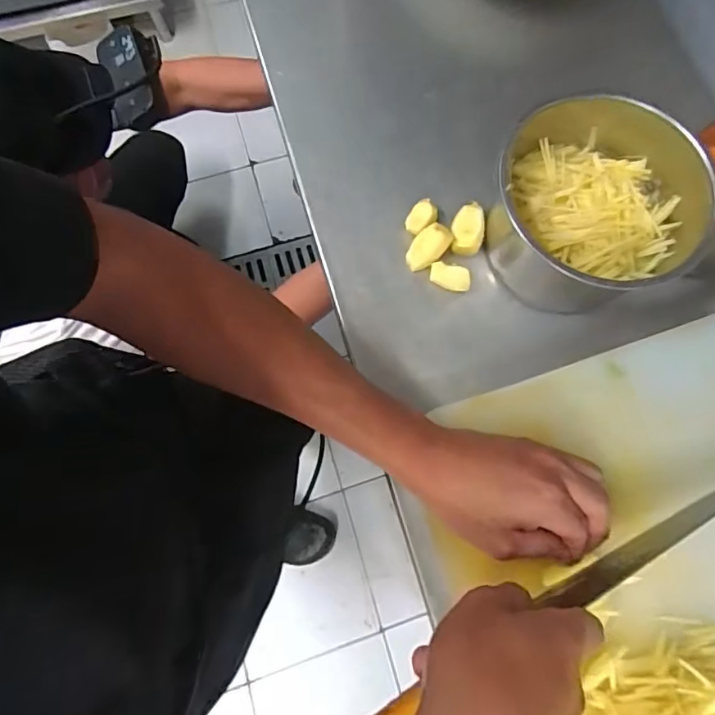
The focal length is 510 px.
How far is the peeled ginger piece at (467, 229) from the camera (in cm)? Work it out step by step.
Endpoints: (468, 203), (468, 256)
Actual span ≈ 4.7 cm
Span in pixels = 256 - 203 = 53 px
Distance from the camera = focal length × actual span / span in pixels = 510 × 4.7 / 53 = 45.2 cm
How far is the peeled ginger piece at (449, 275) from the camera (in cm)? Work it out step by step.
Endpoints: (429, 272), (470, 282)
Actual span ≈ 3.7 cm
Span in pixels = √((470 - 429)² + (282 - 272)²) = 42 px
Distance from the camera = focal length × actual span / span in pixels = 510 × 3.7 / 42 = 44.9 cm
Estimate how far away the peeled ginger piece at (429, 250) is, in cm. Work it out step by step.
Endpoints: (408, 268), (448, 228)
Actual span ≈ 4.9 cm
Span in pixels = √((448 - 408)² + (268 - 228)²) = 57 px
Distance from the camera = focal length × actual span / span in pixels = 510 × 4.9 / 57 = 43.8 cm
